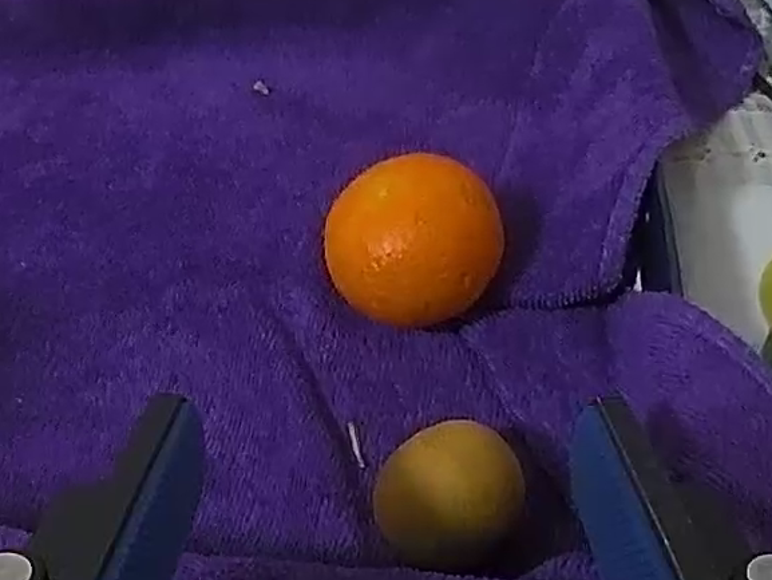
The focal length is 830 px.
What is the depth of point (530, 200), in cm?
19.7
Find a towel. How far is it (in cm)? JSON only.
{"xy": [34, 206], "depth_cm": 23.4}
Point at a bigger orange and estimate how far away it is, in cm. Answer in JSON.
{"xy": [412, 237], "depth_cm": 16.9}
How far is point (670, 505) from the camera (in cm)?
8.4
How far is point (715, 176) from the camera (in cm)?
21.2
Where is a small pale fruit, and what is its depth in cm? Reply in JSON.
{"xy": [450, 492], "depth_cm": 13.3}
